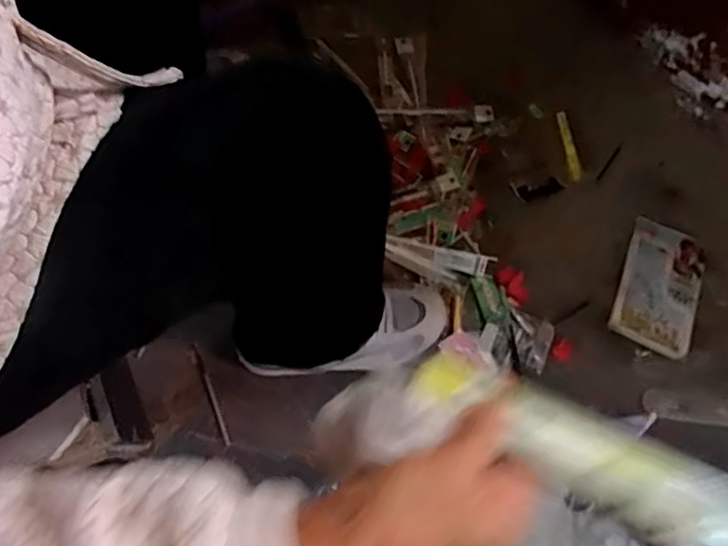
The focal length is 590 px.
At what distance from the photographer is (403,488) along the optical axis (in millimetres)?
262

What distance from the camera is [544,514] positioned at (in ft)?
2.23

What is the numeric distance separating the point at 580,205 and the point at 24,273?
672 millimetres

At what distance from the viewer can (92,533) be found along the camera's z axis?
25.1 cm

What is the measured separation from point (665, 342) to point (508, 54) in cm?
54.1

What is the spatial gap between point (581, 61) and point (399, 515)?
0.90 meters

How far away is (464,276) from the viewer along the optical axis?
753 mm

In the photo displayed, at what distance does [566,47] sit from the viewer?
96.8 centimetres

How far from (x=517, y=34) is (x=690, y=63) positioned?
26.8 centimetres

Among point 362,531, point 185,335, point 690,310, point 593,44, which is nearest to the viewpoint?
point 362,531

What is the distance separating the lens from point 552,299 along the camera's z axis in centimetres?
77.8

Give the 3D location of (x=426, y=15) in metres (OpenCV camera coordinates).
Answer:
(0.110, -0.461, 1.042)

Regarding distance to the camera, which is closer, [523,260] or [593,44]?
[523,260]

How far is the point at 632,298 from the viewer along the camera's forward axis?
771 mm

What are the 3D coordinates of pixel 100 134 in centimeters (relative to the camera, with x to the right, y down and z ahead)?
(-14.6, -7.7, 31.3)

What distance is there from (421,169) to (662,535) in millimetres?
587

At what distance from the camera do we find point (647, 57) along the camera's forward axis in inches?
35.47

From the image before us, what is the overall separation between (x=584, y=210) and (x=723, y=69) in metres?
0.30

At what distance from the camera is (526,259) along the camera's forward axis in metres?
0.79

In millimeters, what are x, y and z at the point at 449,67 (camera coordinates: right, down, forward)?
(152, -372, 1057)

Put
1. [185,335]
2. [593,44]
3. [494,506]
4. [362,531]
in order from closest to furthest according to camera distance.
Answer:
[362,531] → [494,506] → [185,335] → [593,44]

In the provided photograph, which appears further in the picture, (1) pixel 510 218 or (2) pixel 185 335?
(1) pixel 510 218

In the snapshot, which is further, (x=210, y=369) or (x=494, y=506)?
(x=210, y=369)
